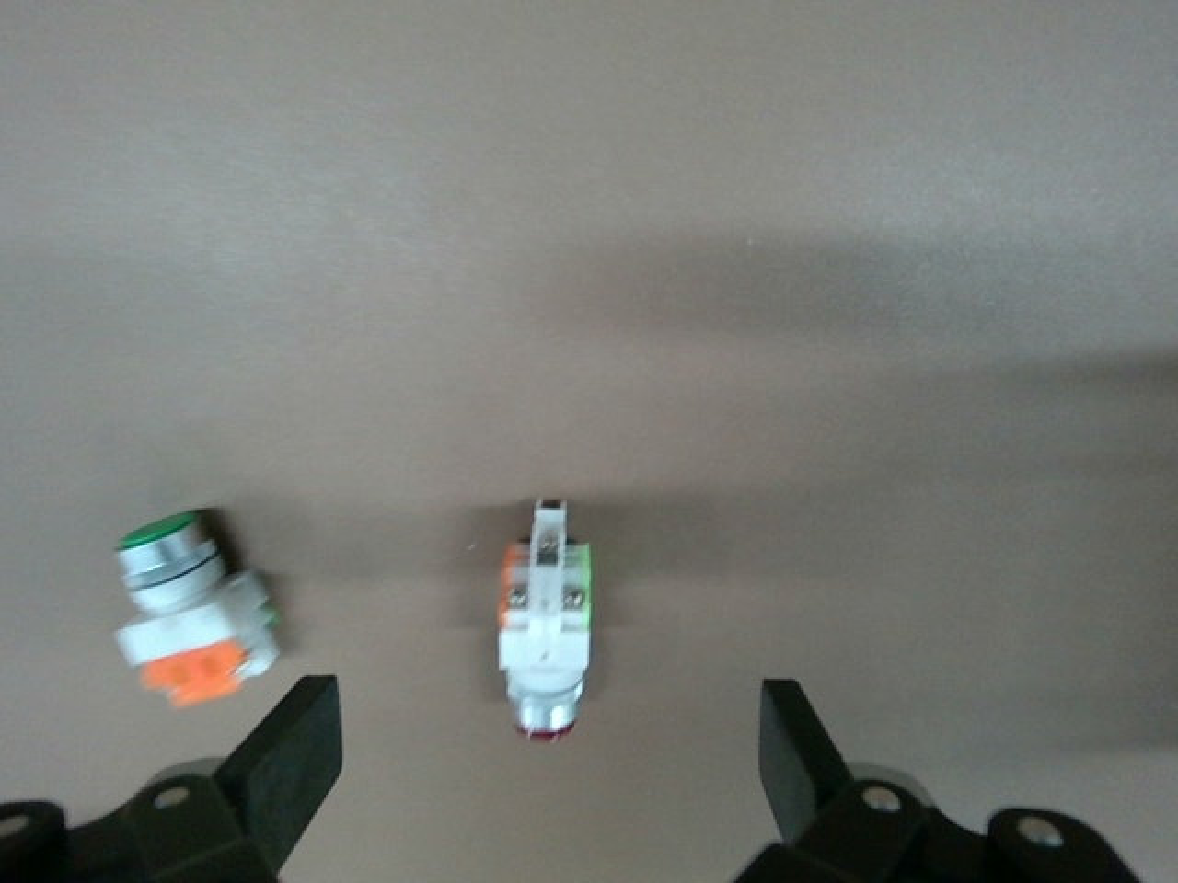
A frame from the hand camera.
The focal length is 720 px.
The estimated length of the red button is 0.084 m.
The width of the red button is 0.031 m.
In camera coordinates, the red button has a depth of 0.238 m.
